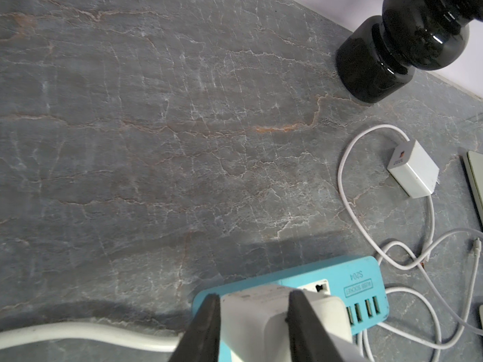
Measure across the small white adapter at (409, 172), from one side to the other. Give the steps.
Real size ≈ 5.0 cm
Edge pixels: (398, 182), (430, 157)
Size in the image = √((430 - 398)² + (182 - 157)²) = 41 px
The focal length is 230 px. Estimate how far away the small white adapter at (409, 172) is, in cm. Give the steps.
Distance = focal length × real size / size in the image = 230 × 5.0 / 41 = 28.0 cm
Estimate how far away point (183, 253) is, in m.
0.169
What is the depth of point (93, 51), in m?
0.180
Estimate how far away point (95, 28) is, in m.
0.186
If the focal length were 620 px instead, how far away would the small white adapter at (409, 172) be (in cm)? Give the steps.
Distance = focal length × real size / size in the image = 620 × 5.0 / 41 = 75.6 cm
